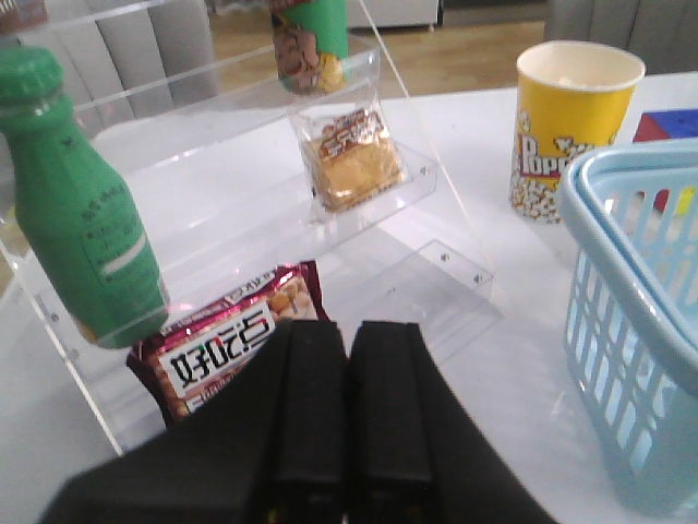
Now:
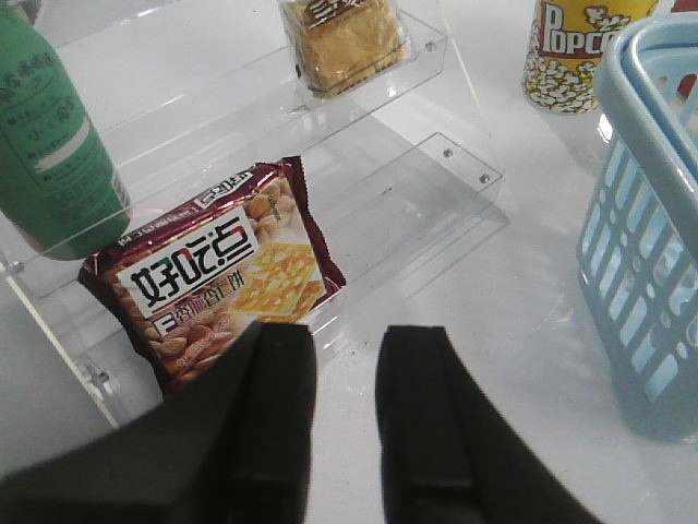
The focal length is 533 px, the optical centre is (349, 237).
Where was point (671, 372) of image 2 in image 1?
[647, 444]
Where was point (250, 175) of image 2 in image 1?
[272, 275]
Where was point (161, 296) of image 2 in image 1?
[194, 378]
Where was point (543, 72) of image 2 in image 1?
[525, 189]
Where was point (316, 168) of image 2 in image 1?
[329, 271]
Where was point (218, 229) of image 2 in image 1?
[245, 321]
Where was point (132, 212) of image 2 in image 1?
[171, 308]
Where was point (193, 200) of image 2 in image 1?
[224, 297]
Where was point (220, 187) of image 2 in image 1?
[248, 286]
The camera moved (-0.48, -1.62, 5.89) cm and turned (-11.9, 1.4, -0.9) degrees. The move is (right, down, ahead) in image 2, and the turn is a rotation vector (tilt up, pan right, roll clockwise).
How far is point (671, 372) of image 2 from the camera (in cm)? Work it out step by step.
Same point in image 1: (647, 444)
Lens distortion: small
Without the rotation = (647, 444) rotated by (11.9, -1.4, 0.9) degrees = (612, 327)
Disparity in x = 612 − 671 = -59 px
Pixels from centre = 612 − 349 = 263 px
Depth = (focal length × move right − pixels from centre × move ahead) ÷ disparity = (533 × (-0.48) − 263 × 5.89) ÷ (-59) = (-255.84 − 1549.07) ÷ (-59) = -1804.91 ÷ (-59) = 30.6 cm
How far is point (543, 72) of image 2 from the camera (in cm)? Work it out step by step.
Same point in image 1: (525, 189)
Lens distortion: small
Without the rotation = (525, 189) rotated by (11.9, -1.4, 0.9) degrees = (519, 77)
Disparity in x = 519 − 543 = -24 px
Pixels from centre = 519 − 349 = 170 px
Depth = (focal length × move right − pixels from centre × move ahead) ÷ disparity = (533 × (-0.48) − 170 × 5.89) ÷ (-24) = (-255.84 − 1001.3) ÷ (-24) = -1257.14 ÷ (-24) = 52.4 cm
